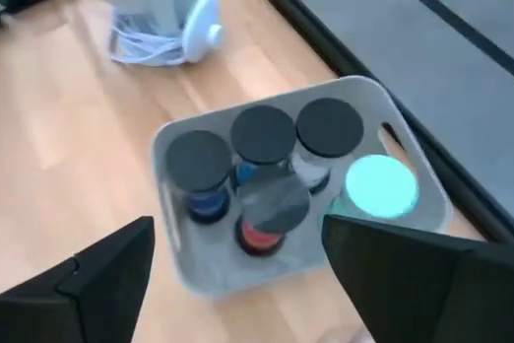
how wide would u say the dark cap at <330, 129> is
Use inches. approximately 1.8 inches
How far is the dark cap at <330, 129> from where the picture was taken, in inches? approximately 8.8 inches
